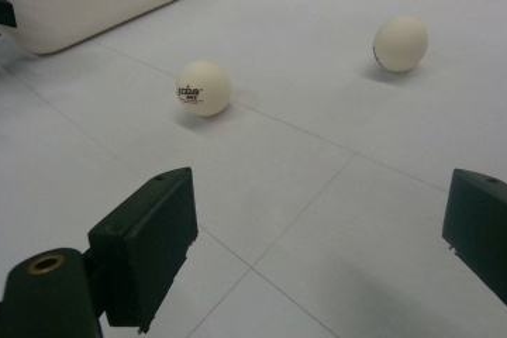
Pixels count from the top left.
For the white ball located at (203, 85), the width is four centimetres.
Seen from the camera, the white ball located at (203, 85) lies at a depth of twenty-one centimetres.
